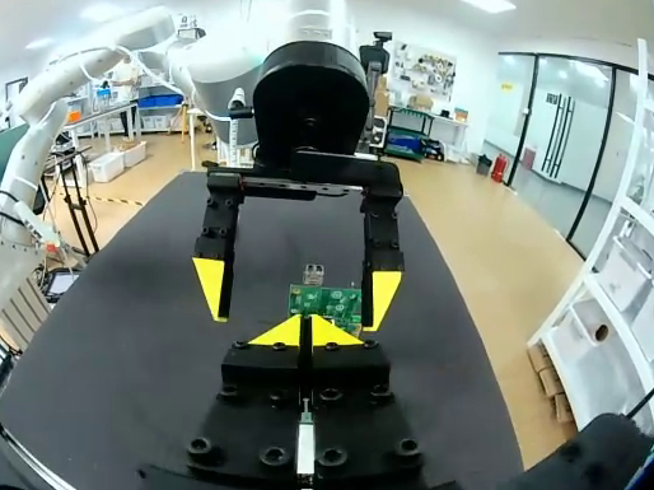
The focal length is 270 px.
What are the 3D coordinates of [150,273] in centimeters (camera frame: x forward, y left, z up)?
(37.7, 29.1, -5.3)

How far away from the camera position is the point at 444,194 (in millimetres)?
2822

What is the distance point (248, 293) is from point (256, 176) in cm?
25.4

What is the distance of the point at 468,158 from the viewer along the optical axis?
14.040ft

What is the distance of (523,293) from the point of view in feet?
5.142

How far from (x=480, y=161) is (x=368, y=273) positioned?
472.7cm

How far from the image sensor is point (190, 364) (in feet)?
0.895

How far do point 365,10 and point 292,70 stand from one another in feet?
15.104

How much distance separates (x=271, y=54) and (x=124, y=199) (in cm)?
265.9

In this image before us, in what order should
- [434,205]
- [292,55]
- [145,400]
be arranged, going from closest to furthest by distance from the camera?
1. [292,55]
2. [145,400]
3. [434,205]

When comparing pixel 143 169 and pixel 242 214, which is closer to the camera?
pixel 242 214

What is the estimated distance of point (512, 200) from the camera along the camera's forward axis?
309.4 cm

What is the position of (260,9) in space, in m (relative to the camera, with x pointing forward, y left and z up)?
(2.968, 1.043, 3.751)

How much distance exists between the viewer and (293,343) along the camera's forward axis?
0.088 metres

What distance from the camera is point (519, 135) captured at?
3.364 metres

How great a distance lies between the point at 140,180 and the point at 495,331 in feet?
11.050

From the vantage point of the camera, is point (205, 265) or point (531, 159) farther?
point (531, 159)

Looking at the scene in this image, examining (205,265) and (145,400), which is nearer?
(205,265)

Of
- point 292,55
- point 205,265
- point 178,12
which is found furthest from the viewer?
point 178,12

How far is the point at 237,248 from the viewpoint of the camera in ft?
1.535

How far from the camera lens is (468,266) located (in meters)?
1.777

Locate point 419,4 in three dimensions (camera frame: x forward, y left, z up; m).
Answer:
(2.825, -1.573, 3.815)

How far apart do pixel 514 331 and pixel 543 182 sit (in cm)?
319.5
